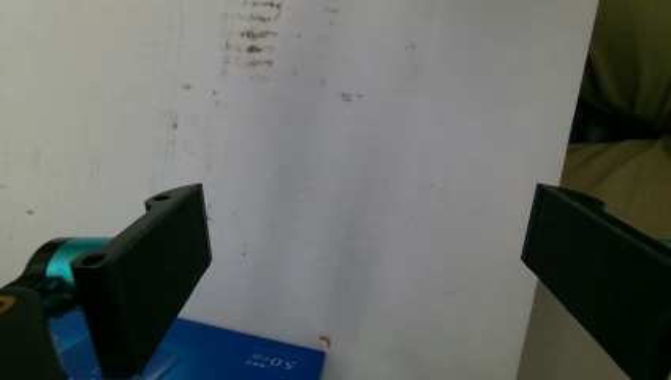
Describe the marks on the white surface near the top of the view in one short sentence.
There are dark brownish smudges and specks scattered on the white surface.
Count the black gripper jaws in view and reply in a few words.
Two black jaws.
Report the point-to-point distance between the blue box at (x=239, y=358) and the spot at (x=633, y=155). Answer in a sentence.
I get 450 mm.
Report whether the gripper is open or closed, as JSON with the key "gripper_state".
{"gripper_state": "open"}
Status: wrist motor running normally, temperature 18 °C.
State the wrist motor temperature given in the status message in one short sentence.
The wrist motor temperature is 18 °C.
